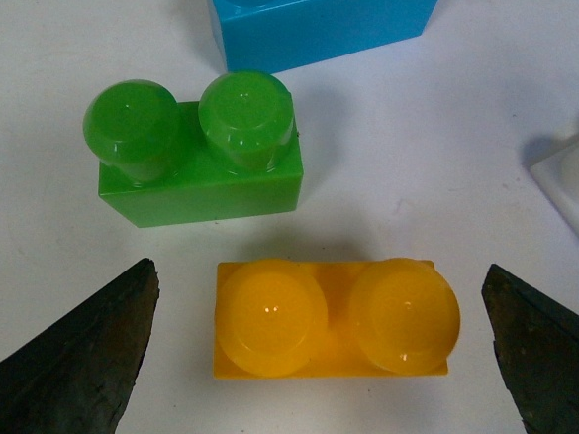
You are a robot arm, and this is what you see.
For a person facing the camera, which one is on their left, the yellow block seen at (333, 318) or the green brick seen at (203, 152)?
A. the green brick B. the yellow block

B.

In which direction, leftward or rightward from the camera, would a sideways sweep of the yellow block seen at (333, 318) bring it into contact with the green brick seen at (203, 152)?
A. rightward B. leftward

B.

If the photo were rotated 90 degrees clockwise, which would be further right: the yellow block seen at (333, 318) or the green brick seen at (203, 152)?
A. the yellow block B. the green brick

B.

